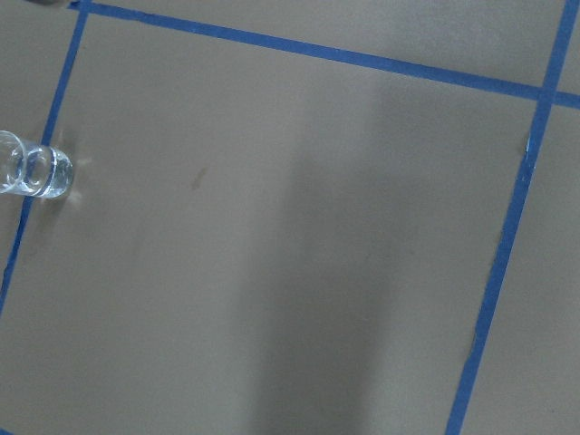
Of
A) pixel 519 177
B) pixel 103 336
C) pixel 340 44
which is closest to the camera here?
pixel 519 177

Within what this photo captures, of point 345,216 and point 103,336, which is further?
point 103,336

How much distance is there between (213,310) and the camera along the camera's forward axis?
0.35 meters

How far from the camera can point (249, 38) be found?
35.6 centimetres

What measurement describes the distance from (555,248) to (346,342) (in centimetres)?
16.9

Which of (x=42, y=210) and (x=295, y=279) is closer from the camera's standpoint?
(x=295, y=279)

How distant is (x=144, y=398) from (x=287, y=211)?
20.1 cm

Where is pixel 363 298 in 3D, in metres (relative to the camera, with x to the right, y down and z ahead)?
(0.057, 0.065, 0.328)

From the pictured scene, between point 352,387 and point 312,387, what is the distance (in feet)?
0.10

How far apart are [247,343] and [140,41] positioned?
0.924 ft

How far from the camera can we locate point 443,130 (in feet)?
1.06

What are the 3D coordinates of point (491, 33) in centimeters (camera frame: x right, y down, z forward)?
(15.3, -13.9, 32.0)

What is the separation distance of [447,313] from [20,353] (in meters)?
0.38

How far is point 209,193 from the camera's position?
356mm

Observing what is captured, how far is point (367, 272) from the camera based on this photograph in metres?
0.33

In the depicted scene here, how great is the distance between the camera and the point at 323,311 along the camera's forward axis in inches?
13.10

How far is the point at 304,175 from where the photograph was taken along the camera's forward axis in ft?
1.12

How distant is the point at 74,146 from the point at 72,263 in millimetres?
107

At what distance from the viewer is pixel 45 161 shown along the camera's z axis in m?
0.36

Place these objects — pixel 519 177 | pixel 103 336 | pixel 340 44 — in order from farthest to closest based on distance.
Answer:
pixel 103 336 > pixel 340 44 > pixel 519 177

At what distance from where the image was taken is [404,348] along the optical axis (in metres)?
0.32

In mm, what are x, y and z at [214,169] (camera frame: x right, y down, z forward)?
(-65, -39, 356)

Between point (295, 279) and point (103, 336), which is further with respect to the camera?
point (103, 336)
